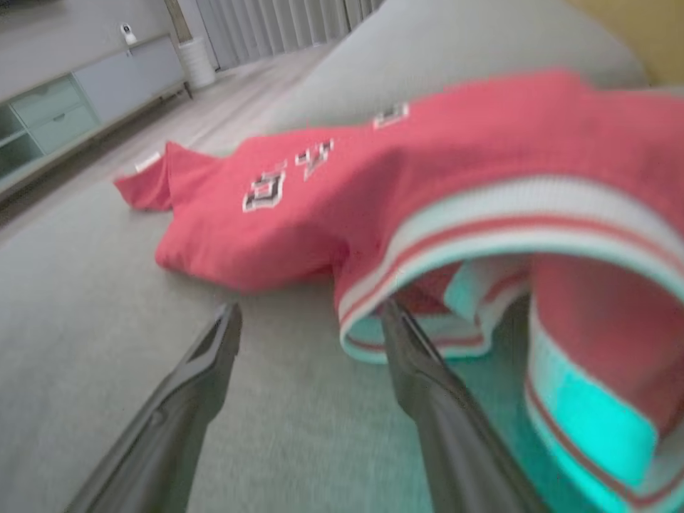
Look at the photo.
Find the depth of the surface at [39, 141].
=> 177.4 centimeters
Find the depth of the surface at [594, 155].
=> 8.0 centimeters
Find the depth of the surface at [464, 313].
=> 13.7 centimeters
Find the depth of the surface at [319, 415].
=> 12.9 centimeters
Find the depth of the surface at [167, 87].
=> 267.6 centimeters
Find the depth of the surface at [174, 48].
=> 275.0 centimeters
